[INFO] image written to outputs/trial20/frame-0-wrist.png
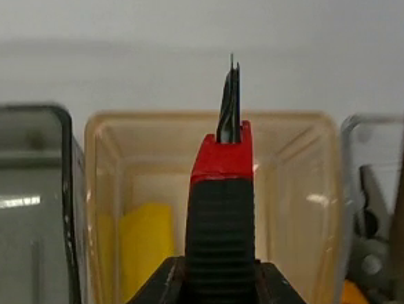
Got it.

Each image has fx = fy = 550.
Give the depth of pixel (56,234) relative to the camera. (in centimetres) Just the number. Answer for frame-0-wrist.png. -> 22.6
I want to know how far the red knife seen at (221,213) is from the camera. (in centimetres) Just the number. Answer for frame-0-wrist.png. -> 12.0
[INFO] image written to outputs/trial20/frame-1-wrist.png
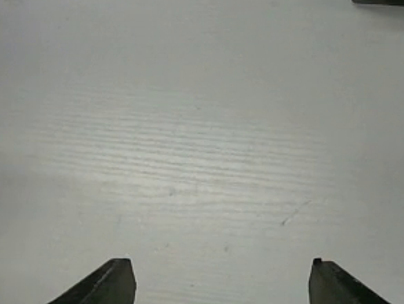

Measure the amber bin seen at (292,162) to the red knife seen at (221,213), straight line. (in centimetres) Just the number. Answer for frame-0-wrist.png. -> 9.8
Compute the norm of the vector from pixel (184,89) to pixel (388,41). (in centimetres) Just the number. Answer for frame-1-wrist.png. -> 12.6
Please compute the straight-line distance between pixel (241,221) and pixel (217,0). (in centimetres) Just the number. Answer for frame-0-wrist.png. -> 15.6
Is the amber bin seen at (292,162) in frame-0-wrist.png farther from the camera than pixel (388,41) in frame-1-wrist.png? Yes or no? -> no
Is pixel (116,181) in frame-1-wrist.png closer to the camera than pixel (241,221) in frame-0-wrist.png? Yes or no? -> no
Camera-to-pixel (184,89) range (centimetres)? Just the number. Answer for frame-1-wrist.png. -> 34.9
